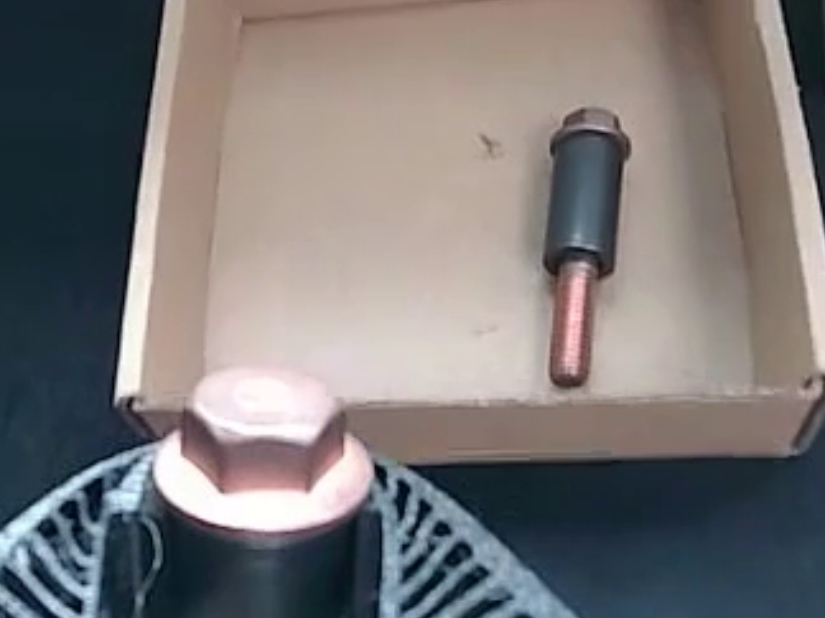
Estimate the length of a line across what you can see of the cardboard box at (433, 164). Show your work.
Physical span ≈ 15.7 cm
Edges: (143, 171), (808, 157)
Apparent span = sqrt((808 - 143)^2 + (171 - 157)^2) = 665 px
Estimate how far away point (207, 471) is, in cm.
12.1
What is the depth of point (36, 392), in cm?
31.9
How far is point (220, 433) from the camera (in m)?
0.118
